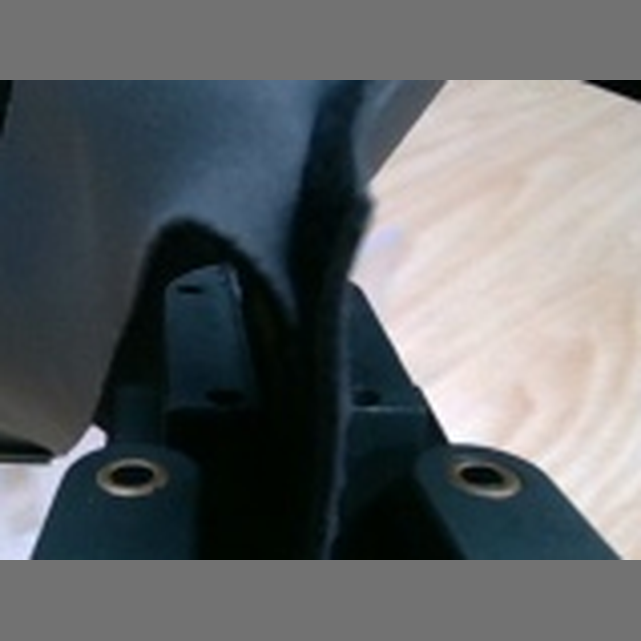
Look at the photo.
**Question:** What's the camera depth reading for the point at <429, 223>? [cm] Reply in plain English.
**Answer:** The distance from the camera to the point at <429, 223> comes out to 48.8 cm.

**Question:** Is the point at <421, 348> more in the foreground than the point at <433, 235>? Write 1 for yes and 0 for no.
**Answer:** 1

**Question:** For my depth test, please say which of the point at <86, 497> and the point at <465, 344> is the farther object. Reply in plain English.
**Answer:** Of the point at <86, 497> and the point at <465, 344>, the more distant from the viewpoint is the point at <465, 344>.

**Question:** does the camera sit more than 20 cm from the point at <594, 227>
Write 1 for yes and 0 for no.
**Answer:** 1

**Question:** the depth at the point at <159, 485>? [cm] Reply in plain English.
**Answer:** The z-distance from the camera to the point at <159, 485> is 7.2 cm.

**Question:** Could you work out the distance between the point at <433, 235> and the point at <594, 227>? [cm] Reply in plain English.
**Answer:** From the point at <433, 235> to the point at <594, 227> it is 9.2 cm.

